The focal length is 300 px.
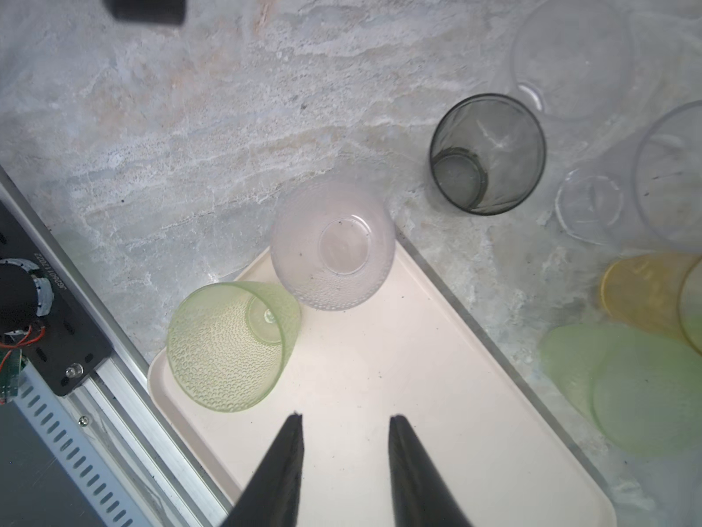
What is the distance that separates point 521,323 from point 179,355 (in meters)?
0.28

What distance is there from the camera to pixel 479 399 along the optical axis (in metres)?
0.27

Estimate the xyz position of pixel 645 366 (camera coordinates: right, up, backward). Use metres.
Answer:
(0.185, -0.060, -0.188)

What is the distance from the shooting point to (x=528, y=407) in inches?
10.32

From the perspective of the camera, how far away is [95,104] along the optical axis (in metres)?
0.29

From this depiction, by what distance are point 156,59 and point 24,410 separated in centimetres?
36.5

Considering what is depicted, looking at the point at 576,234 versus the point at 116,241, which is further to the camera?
the point at 116,241

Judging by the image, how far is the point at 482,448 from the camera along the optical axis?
274 millimetres

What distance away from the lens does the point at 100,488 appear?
300 millimetres

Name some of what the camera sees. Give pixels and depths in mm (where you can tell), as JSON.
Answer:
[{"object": "tray", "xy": [402, 388], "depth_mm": 277}, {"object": "base ring", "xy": [45, 299]}]

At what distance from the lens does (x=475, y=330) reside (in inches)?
10.79

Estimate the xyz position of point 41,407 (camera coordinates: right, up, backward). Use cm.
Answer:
(-32.2, -14.1, -30.2)

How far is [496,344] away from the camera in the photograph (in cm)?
27.3

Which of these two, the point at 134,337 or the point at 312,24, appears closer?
the point at 312,24

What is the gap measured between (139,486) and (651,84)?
596 millimetres

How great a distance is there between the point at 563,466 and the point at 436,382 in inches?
5.17

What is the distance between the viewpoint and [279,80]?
278 millimetres

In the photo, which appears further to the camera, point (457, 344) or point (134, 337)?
point (134, 337)
